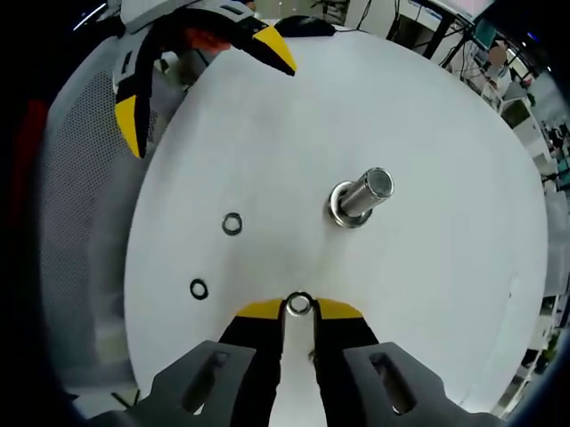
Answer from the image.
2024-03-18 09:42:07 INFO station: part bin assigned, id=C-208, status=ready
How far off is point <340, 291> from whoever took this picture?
14.4 cm

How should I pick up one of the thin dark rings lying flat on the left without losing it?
Pinch it gently by its outer edge and lift it straight up so it doesn't slip or roll away.

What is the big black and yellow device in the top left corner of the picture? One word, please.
Gripper

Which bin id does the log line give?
The bin id is C-208.

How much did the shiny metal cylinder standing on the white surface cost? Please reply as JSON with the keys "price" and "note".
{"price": null, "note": "The photo can't show what it cost."}

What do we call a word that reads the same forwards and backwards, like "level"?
A word that reads the same in both directions is called a palindrome.

